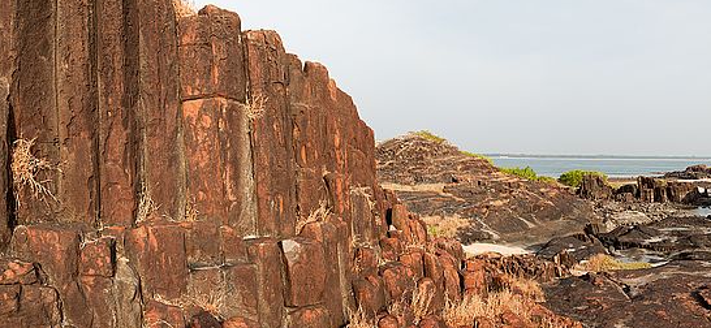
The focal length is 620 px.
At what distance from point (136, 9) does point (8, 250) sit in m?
3.82

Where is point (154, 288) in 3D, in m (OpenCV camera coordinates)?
(-2.53, 1.59, 8.28)

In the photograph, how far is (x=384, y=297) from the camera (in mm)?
11227

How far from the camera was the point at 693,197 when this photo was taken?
50.4 metres

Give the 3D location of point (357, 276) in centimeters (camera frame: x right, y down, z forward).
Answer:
(6, 202, 1123)

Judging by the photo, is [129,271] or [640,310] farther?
[640,310]

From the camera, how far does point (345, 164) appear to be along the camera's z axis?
532 inches

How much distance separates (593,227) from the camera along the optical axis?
30979mm

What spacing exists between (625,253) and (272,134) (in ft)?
62.4

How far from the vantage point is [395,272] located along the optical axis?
466 inches

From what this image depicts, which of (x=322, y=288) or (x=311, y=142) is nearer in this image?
(x=322, y=288)

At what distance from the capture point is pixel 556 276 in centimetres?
1863

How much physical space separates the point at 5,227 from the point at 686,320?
40.8ft

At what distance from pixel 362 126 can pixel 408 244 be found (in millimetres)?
2953

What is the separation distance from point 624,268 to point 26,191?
58.9 feet

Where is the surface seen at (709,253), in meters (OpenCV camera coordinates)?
(13.17, 3.33, 21.91)

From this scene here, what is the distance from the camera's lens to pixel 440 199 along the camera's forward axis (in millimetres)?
35176

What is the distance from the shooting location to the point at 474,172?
42640mm

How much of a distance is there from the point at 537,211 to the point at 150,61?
29396 millimetres

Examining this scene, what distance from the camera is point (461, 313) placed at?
39.0 ft

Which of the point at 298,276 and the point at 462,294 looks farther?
the point at 462,294

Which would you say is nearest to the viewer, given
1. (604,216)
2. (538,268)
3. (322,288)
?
(322,288)

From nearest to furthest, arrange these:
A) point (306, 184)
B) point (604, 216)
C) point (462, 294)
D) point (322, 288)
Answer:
point (322, 288) → point (306, 184) → point (462, 294) → point (604, 216)
